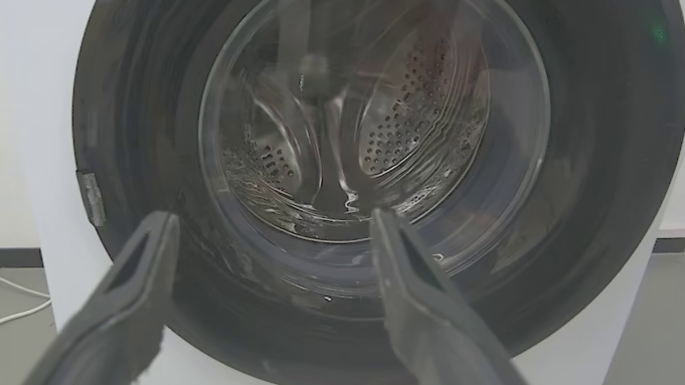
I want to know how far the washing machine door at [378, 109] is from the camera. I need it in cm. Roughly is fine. Close to 49 cm.
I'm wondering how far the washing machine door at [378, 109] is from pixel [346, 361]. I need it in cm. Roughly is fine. Around 25 cm, point to point.
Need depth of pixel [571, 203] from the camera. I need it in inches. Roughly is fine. Estimated at 18 in.
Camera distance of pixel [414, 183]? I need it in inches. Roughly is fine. Roughly 21 in from the viewpoint.
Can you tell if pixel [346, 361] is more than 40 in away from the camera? No.
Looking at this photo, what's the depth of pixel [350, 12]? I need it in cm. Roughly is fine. It's about 42 cm away.
